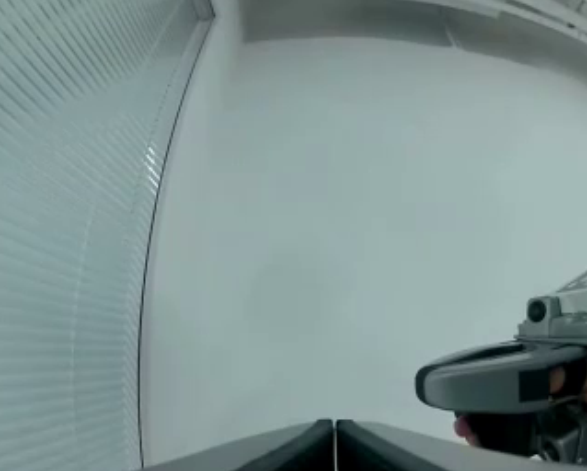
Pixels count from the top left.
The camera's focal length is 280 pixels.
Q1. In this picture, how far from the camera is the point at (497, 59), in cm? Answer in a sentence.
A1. From the lens, the point at (497, 59) is about 116.0 centimetres away.

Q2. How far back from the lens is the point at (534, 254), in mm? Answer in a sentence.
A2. From the viewpoint of this photo, the point at (534, 254) is 759 millimetres away.

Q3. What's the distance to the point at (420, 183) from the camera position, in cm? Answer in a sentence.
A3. In this image, the depth of the point at (420, 183) is roughly 90.6 centimetres.

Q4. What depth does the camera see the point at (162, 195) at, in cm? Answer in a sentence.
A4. The depth of the point at (162, 195) is 68.8 centimetres.

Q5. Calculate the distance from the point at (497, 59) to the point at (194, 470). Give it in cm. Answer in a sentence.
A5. Measured point to point, the point at (497, 59) and the point at (194, 470) are 186.0 centimetres apart.

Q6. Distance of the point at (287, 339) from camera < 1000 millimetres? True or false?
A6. True.

